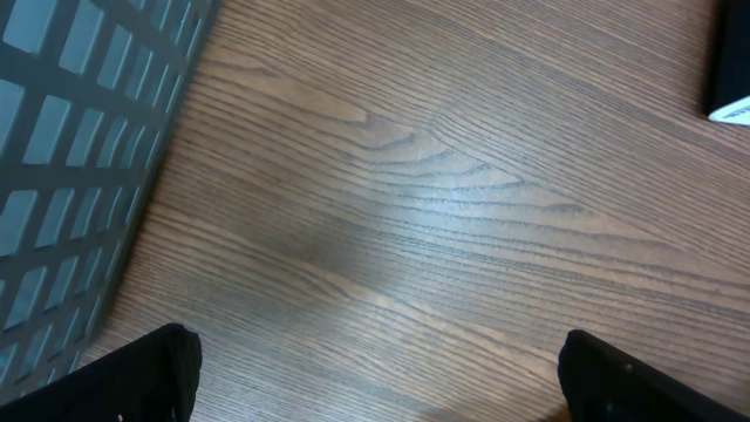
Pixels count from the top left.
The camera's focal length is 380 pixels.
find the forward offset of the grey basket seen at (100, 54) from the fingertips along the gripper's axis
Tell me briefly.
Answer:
9.1cm or so.
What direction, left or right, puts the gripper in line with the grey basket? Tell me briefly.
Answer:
Left, as far as I can tell.
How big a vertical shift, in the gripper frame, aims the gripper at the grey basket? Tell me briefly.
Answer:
Target offset 6.3cm up.
